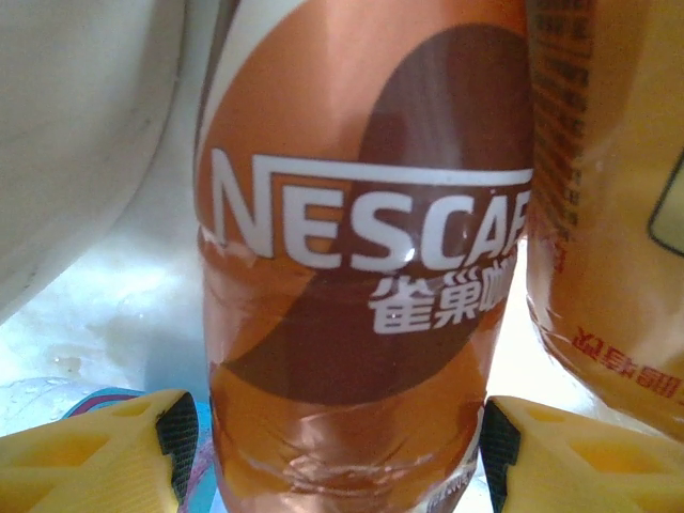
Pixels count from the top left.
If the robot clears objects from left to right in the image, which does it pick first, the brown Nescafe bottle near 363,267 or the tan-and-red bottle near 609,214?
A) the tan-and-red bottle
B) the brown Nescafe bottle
B

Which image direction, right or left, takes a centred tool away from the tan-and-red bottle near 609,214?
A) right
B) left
B

